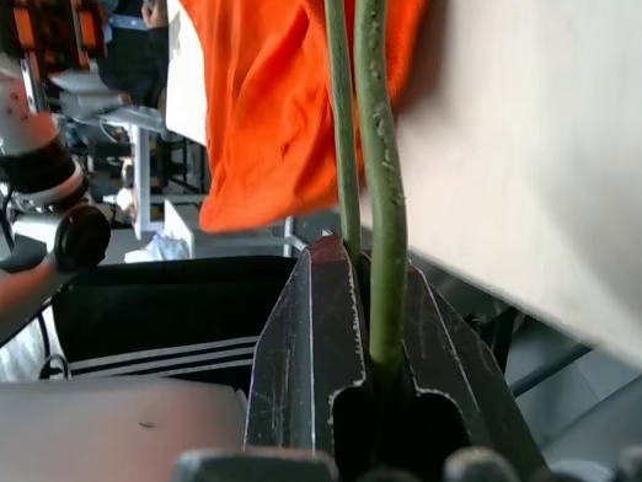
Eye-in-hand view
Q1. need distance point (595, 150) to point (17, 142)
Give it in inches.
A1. 16 in.

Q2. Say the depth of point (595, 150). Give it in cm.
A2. 13 cm.

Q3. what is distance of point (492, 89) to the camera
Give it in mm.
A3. 155 mm.

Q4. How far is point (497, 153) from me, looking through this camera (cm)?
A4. 16 cm.

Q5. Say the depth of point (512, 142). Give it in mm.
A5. 150 mm.

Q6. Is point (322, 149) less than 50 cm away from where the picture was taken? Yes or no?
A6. Yes.

